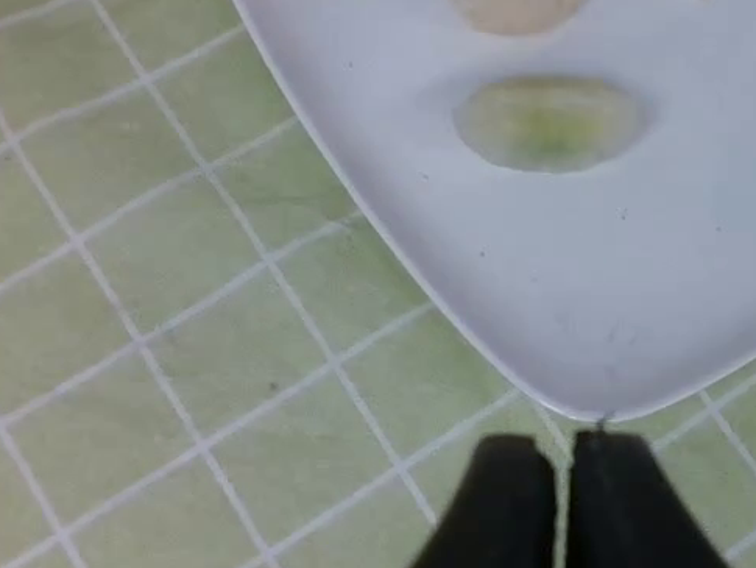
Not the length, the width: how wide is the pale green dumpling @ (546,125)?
I'd put it at 3.2 cm.
